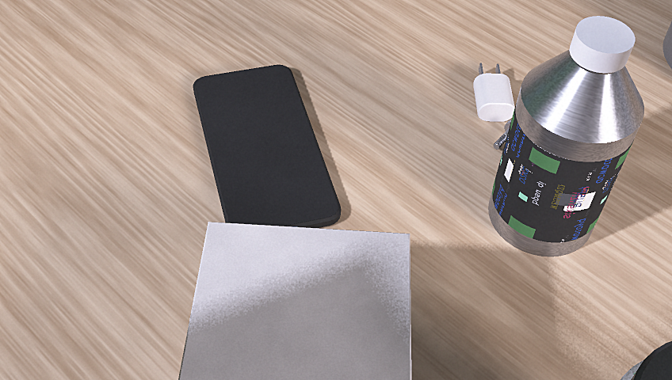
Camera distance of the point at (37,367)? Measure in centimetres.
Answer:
45 cm.
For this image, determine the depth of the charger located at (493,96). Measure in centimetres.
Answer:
58 cm.
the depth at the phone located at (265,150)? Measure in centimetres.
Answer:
55 cm.
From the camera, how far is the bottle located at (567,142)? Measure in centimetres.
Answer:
43 cm.
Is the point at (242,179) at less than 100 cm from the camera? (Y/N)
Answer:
Y.
